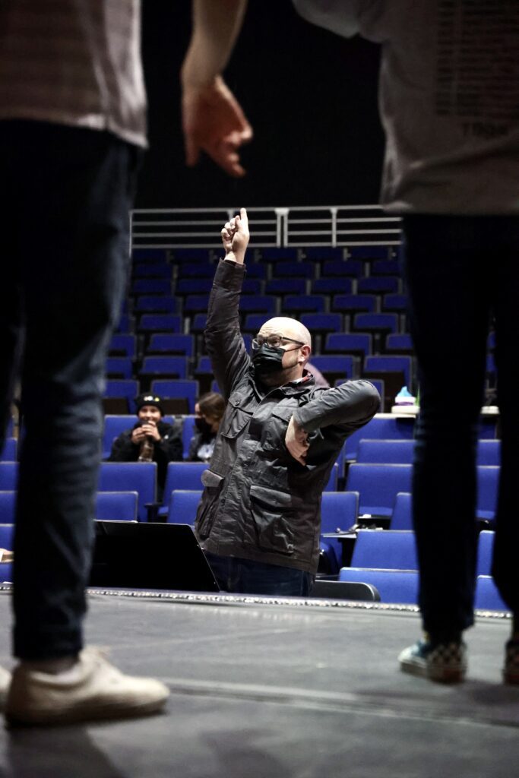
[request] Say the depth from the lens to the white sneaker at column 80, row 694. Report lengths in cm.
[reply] roughly 252.7 centimeters
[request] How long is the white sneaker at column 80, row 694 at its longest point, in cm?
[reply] roughly 26.9 centimeters
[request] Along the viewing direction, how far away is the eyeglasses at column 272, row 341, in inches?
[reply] roughly 176.4 inches
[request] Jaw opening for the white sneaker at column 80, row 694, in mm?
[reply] roughly 119 millimeters
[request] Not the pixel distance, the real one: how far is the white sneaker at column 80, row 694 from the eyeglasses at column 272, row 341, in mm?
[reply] roughly 2084 millimeters
